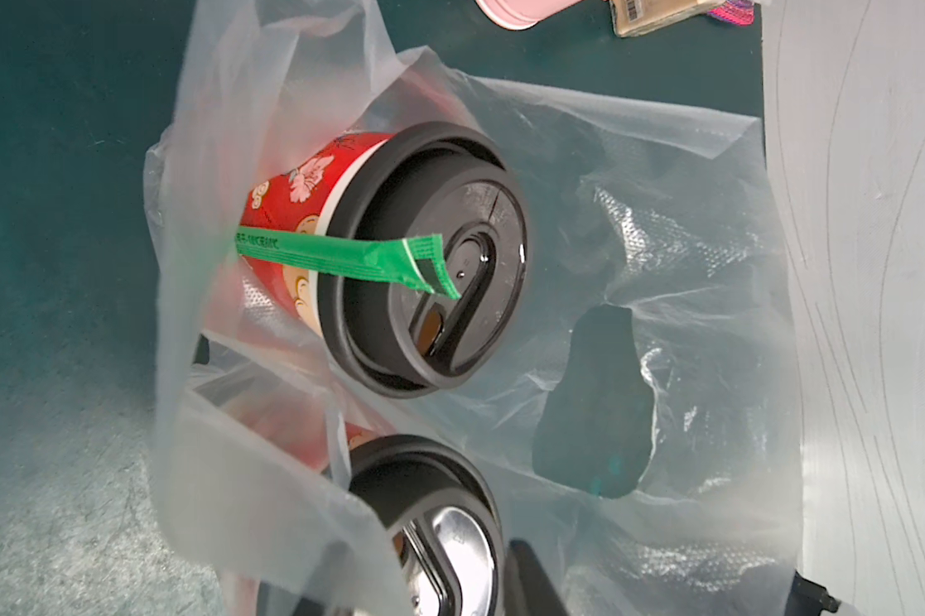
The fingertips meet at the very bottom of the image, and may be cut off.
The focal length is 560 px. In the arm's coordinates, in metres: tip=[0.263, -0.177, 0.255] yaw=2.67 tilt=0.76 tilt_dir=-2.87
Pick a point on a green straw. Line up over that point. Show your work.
Green straw: pixel (411, 259)
Where the gripper would land: (169, 380)
Offset right in the picture ≈ 0.021 m
Offset up in the picture ≈ 0.053 m
Picture right, in the arm's axes = (cos(yaw), sin(yaw)) = (cos(2.67), sin(2.67)) = (-0.891, 0.454)
Picture up, in the arm's axes = (-sin(yaw), cos(yaw)) = (-0.454, -0.891)
Move = offset right * picture right + offset up * picture up = 0.021 * (-0.891, 0.454) + 0.053 * (-0.454, -0.891) = (-0.043, -0.038) m
Goal = tip + move = (0.263, -0.177) + (-0.043, -0.038) = (0.220, -0.215) m
Distance to move = sqrt((-0.043)^2 + (-0.038)^2) = 0.057 m
Lined up already (within 0.02 m)? 0.057 >= 0.02, so no
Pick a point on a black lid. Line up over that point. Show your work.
Black lid: pixel (432, 184)
Where the gripper would land: (169, 380)
Offset right in the picture ≈ 0.042 m
Offset up in the picture ≈ 0.075 m
Picture right, in the arm's axes = (cos(yaw), sin(yaw)) = (cos(2.67), sin(2.67)) = (-0.891, 0.454)
Picture up, in the arm's axes = (-sin(yaw), cos(yaw)) = (-0.454, -0.891)
Move = offset right * picture right + offset up * picture up = 0.042 * (-0.891, 0.454) + 0.075 * (-0.454, -0.891) = (-0.071, -0.048) m
Goal = tip + move = (0.263, -0.177) + (-0.071, -0.048) = (0.192, -0.225) m
Distance to move = sqrt((-0.071)^2 + (-0.048)^2) = 0.086 m
Lined up already (within 0.02 m)? 0.086 >= 0.02, so no
